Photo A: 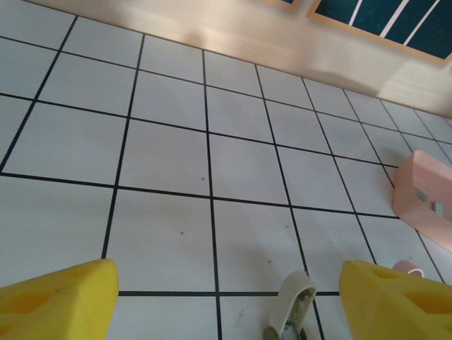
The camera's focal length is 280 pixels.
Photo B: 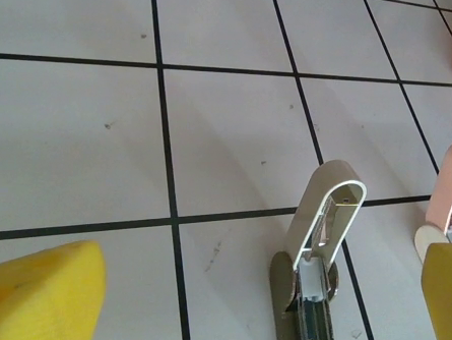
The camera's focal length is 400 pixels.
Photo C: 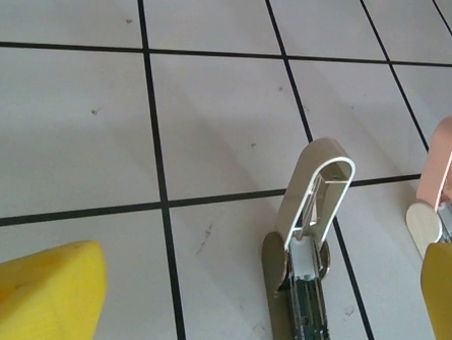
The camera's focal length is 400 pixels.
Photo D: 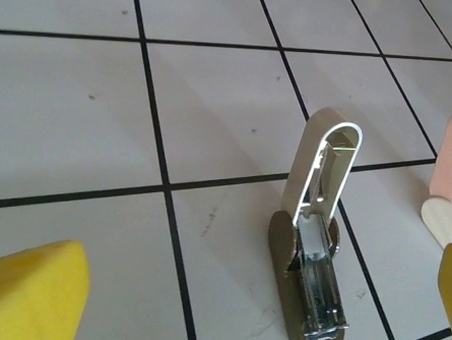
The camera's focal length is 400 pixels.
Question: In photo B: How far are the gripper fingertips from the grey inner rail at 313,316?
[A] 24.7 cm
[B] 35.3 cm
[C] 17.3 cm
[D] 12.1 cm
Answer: D

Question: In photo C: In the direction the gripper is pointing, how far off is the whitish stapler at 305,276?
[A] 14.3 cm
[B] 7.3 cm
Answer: B

